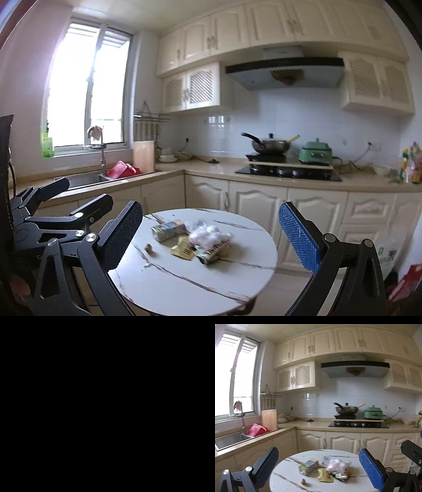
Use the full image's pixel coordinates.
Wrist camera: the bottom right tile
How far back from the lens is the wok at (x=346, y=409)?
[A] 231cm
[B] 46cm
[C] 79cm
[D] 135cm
D
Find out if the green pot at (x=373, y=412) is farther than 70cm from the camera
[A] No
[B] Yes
B
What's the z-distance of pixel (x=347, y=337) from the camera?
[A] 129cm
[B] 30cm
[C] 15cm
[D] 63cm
A
